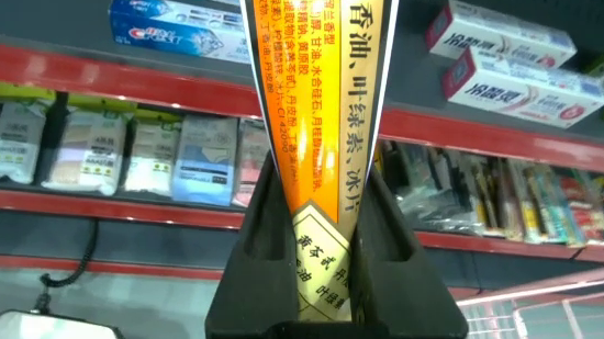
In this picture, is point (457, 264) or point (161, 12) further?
point (457, 264)

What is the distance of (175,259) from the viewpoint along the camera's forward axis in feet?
3.481

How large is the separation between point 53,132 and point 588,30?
3.394ft

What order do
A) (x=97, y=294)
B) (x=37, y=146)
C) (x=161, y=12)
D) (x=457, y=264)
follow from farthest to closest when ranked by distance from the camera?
(x=457, y=264) → (x=97, y=294) → (x=37, y=146) → (x=161, y=12)

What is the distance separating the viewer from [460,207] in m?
0.860

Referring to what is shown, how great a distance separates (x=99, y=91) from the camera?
37.9cm

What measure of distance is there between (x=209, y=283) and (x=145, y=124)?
0.561 meters

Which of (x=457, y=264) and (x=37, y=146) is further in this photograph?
(x=457, y=264)

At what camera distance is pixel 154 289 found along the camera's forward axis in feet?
3.495

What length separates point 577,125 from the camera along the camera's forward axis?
20.49 inches

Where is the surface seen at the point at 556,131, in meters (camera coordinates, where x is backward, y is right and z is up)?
(-0.503, 0.342, 0.052)

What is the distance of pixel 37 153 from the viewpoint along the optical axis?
0.681m

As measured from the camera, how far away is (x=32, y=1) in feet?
1.217

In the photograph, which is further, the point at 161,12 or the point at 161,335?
the point at 161,335

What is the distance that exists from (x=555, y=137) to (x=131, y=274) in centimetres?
108.1

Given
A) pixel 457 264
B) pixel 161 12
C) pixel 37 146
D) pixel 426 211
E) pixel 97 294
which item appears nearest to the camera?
pixel 161 12

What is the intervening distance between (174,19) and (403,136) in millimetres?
302

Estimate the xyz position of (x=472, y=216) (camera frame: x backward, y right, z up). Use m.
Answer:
(-0.882, 0.406, -0.113)

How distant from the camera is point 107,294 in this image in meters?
1.030

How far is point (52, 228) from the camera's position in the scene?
3.273 feet

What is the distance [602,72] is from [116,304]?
121.5 centimetres

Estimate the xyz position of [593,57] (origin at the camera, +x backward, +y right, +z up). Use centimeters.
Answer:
(-62.6, 48.5, 18.7)

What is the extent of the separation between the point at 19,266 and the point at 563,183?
154.4 cm
